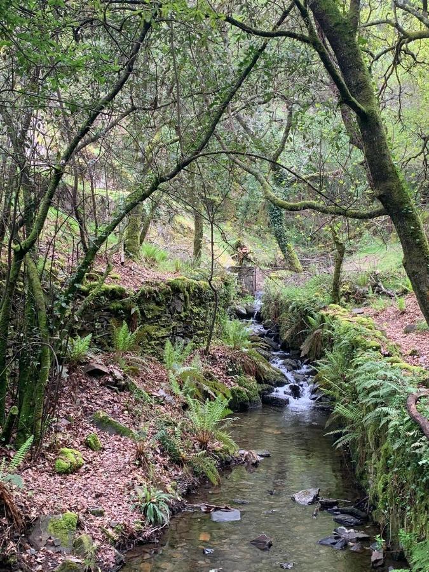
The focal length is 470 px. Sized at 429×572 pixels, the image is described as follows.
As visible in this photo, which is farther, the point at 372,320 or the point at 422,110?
the point at 422,110

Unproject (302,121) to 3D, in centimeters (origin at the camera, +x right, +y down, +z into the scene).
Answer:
(132, -248, 700)

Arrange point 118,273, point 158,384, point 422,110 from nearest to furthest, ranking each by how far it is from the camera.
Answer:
point 158,384
point 118,273
point 422,110

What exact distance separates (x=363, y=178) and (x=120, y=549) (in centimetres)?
1257

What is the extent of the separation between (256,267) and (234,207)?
3517 millimetres

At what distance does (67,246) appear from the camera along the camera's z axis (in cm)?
874

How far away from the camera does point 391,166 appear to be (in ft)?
13.2

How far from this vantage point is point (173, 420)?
7.07m

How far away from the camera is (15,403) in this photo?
4.99m

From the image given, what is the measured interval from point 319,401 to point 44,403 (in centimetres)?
705

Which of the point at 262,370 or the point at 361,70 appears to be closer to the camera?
the point at 361,70

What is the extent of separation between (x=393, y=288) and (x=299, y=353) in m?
3.58

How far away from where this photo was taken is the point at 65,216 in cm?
1016

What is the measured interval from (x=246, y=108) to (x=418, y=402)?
451 centimetres

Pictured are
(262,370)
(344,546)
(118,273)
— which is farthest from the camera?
(262,370)

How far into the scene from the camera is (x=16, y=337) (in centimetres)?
511

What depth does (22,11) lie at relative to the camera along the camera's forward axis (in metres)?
3.74

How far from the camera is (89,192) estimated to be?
9.16m

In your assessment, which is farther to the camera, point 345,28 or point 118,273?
point 118,273

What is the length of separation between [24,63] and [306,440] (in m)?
7.09

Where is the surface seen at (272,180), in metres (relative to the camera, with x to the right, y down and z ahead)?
(1.62, -2.91, 12.89)

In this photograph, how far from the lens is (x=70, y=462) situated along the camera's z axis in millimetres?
4973

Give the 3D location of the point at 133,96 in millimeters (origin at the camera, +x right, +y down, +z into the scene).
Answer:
(-975, -2273, 5582)
